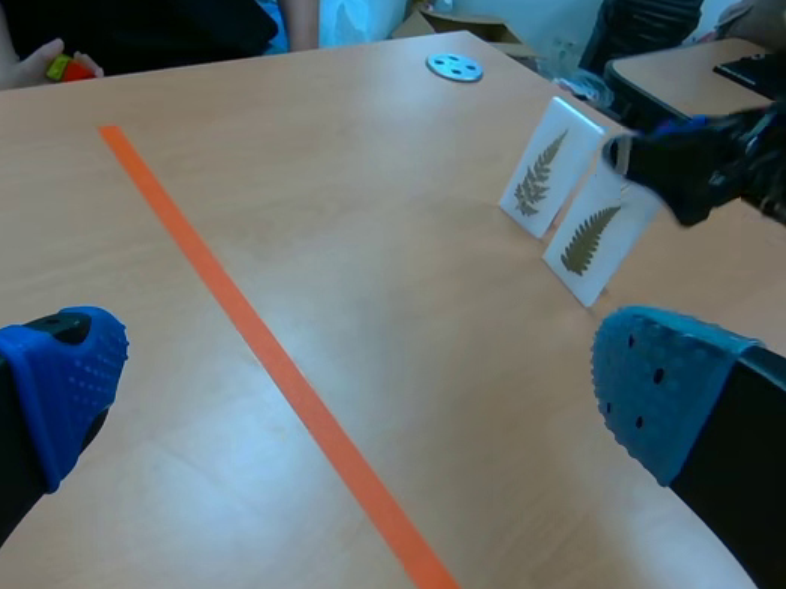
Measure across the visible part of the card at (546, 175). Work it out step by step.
True span ~ 10.6 cm
Edge pixels: (520, 224), (581, 114)
Apparent span = sqrt((581 - 520)**2 + (224 - 114)**2) = 126 px
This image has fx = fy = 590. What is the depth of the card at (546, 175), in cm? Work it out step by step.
Distance from the camera = focal length * true span / apparent span = 590 * 10.6 / 126 = 49.6 cm
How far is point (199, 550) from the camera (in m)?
0.308
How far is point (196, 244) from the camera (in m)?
0.460
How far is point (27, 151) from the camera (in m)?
0.506
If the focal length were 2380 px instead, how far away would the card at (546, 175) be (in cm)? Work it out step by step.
Distance from the camera = focal length * true span / apparent span = 2380 * 10.6 / 126 = 200.2 cm
